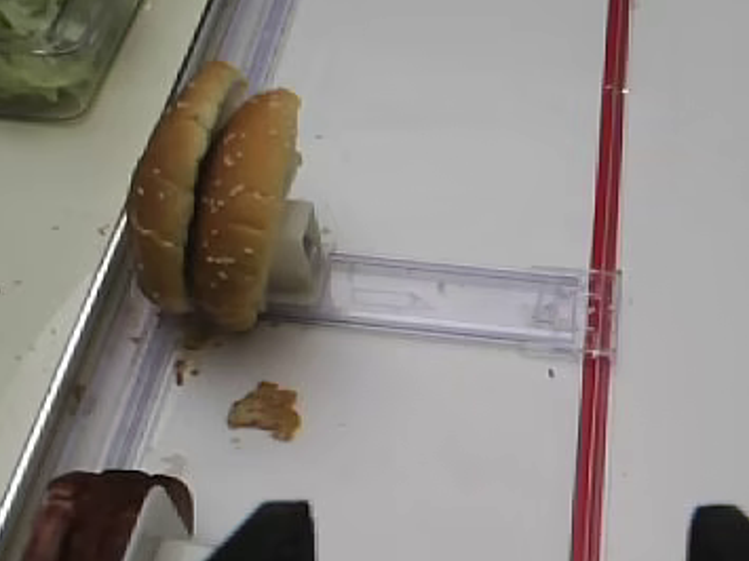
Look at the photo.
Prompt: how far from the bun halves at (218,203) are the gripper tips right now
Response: About 231 mm.

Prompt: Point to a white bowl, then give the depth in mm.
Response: No white bowl in view.

